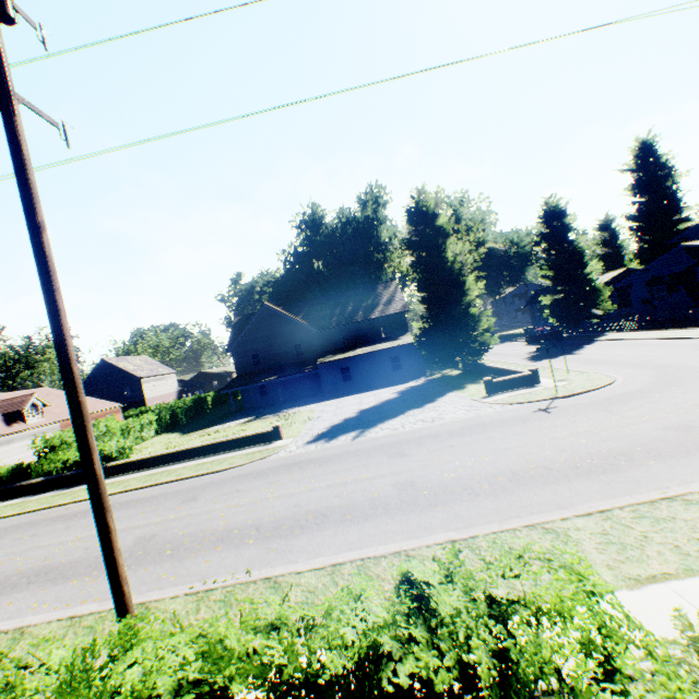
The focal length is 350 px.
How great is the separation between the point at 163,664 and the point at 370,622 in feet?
10.4

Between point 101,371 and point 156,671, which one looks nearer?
point 156,671

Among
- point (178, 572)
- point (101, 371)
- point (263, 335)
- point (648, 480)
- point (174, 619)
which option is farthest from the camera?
point (101, 371)

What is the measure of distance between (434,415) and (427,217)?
18502 millimetres

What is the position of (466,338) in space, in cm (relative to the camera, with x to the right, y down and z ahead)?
(938, -92, 2792)

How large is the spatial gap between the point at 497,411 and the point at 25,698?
15.8m

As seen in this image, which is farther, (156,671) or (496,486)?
(496,486)

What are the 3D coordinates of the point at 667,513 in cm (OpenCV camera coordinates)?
(575, 297, 632)

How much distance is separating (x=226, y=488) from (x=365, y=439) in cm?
615

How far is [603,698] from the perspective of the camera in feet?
7.43

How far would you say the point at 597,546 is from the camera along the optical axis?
590 centimetres

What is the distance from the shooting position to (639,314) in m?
34.8

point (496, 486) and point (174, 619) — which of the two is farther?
point (496, 486)

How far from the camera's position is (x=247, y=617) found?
3.96 metres

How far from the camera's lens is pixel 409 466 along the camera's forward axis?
11.6 metres

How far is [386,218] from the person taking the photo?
5356 centimetres

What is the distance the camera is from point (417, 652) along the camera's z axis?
2910 millimetres

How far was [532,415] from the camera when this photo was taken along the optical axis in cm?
1403

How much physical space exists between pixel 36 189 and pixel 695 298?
141ft

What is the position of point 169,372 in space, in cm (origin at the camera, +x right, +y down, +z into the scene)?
(-3274, 428, 6369)

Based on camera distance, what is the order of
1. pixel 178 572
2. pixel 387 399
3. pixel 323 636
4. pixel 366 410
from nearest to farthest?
pixel 323 636, pixel 178 572, pixel 366 410, pixel 387 399

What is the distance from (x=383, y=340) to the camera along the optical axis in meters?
38.0

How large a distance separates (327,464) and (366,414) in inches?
328
